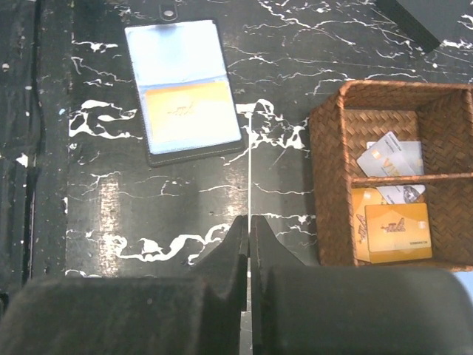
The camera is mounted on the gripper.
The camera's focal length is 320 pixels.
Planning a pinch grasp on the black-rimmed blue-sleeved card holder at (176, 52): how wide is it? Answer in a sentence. In reality, the black-rimmed blue-sleeved card holder at (176, 52) is 9.6 cm wide.
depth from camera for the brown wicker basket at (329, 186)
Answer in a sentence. The range from the camera to the brown wicker basket at (329, 186) is 32.1 cm.
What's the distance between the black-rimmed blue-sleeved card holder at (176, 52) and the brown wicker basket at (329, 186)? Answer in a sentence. The distance separating the black-rimmed blue-sleeved card holder at (176, 52) and the brown wicker basket at (329, 186) is roughly 21.6 cm.
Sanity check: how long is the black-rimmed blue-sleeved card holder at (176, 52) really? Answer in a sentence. At its longest, the black-rimmed blue-sleeved card holder at (176, 52) measures roughly 14.7 cm.
